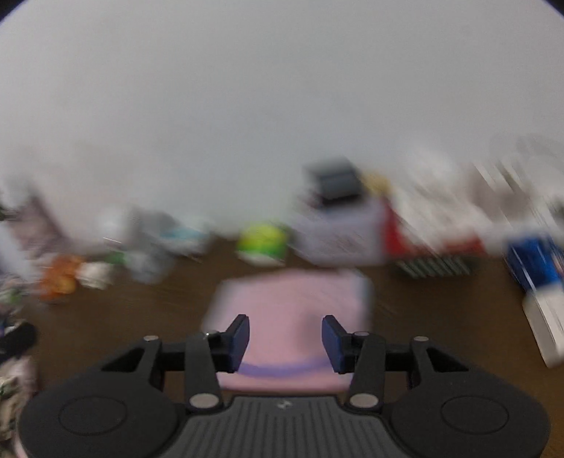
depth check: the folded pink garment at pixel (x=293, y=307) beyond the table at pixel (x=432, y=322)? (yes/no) yes
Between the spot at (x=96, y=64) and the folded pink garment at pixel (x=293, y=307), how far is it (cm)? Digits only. 45.9
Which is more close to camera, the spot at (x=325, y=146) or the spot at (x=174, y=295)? spot at (x=325, y=146)
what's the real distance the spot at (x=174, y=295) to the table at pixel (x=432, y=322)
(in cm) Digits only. 34.5
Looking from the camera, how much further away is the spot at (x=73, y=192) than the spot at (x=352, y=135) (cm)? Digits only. 19.6
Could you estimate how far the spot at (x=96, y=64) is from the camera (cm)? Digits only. 29.0
